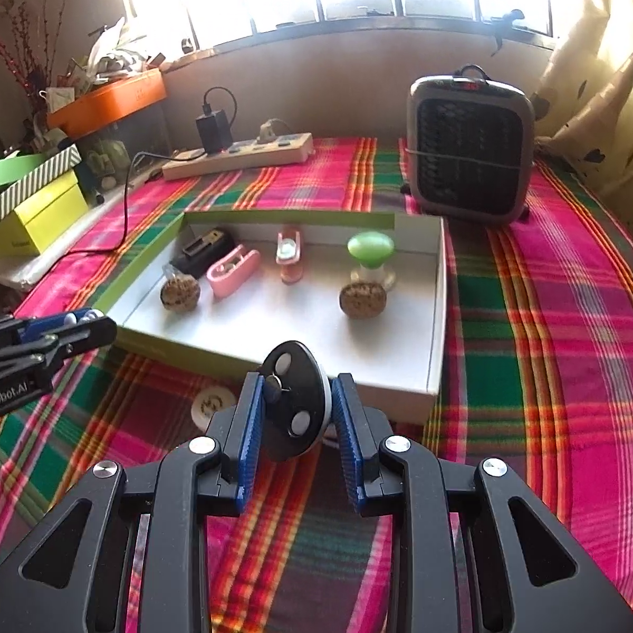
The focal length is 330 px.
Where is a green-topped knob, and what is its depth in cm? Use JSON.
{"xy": [372, 248], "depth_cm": 21.0}
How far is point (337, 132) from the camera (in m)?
0.549
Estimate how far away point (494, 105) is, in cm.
18.7
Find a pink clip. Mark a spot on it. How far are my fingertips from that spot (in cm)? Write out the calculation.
Where the fingertips would meet: pixel (297, 390), depth ≈ 12.9 cm
Pink clip: pixel (234, 267), depth ≈ 24.6 cm
Forward = object depth - fingertip depth = 24.6 - 12.9 = 11.7 cm
Right of the fingertips ≈ -4.8 cm
Down from the fingertips ≈ -6.2 cm
Distance = sqrt(forward^2 + right^2 + down^2) = sqrt(11.7^2 + (-4.8)^2 + (-6.2)^2) = 14.1 cm
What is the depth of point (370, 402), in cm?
14.8
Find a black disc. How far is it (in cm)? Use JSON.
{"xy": [296, 393], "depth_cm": 10.8}
